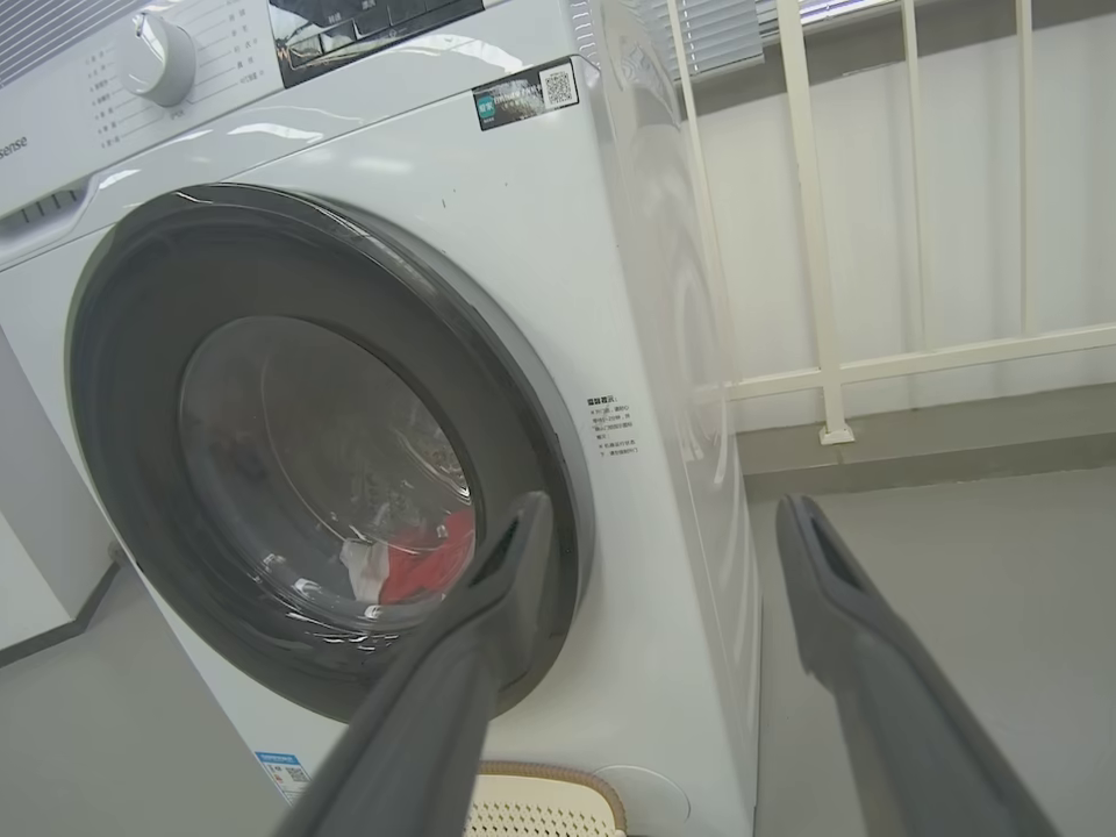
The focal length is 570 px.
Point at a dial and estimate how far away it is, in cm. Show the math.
Position in the image: (157, 56)
Edges: (116, 39), (194, 78)
Span in pixels = sqrt((194 - 116)**2 + (78 - 39)**2) = 87 px
Physical span ~ 5.8 cm
Depth = focal length * physical span / span in pixels = 570 * 5.8 / 87 = 38.0 cm
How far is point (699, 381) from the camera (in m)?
0.59
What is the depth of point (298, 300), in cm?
40.4
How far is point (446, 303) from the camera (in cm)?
36.0
